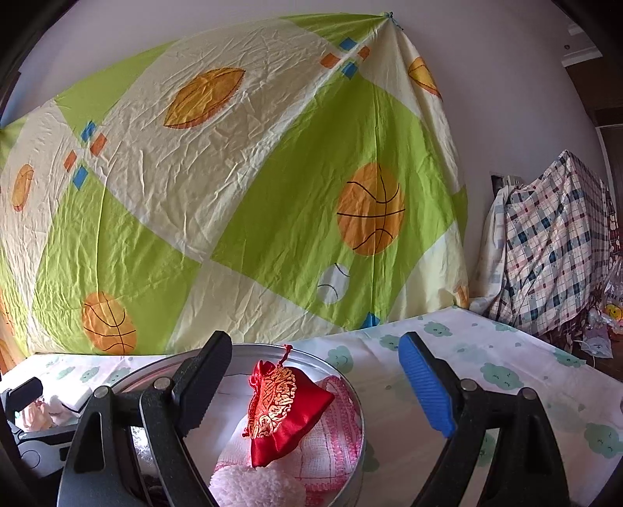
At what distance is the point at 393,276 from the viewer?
428 mm

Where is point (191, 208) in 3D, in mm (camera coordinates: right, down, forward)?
(-194, -95, 333)

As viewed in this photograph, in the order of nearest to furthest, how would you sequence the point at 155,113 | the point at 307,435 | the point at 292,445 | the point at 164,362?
the point at 292,445 < the point at 307,435 < the point at 164,362 < the point at 155,113

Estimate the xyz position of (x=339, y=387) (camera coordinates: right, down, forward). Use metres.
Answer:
(0.021, 0.101, 0.186)

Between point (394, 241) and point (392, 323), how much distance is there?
0.506 feet

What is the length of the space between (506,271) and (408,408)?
16.90 inches

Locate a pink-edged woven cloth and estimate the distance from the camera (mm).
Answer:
(335, 432), 157 mm

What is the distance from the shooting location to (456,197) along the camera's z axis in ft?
1.320

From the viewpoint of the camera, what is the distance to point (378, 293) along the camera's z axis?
0.433 m

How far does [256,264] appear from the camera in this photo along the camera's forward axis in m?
0.392

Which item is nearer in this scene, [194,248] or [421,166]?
[194,248]

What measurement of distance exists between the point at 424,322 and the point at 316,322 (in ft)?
0.679

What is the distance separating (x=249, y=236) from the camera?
374 millimetres

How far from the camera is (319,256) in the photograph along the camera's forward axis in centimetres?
40.6

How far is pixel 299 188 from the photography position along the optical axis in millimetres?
381

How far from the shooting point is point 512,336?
10.88 inches

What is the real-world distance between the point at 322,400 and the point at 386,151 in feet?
1.340

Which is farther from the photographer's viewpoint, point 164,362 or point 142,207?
point 142,207
